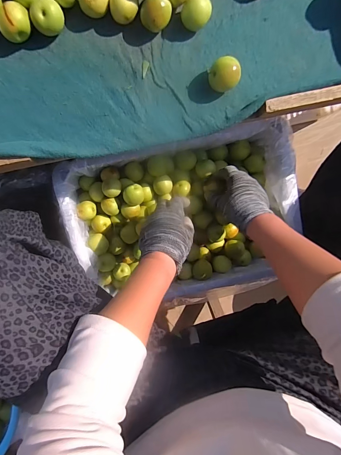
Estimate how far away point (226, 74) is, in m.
0.331
